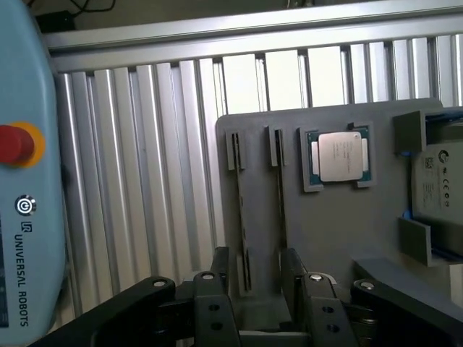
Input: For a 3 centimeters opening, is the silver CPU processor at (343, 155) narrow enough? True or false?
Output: false
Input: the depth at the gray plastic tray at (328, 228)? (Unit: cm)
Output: around 26.4 centimeters
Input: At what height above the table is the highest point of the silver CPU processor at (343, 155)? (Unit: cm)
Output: around 2.3 centimeters
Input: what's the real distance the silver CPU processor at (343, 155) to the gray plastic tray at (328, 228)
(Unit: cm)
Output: around 6.9 centimeters
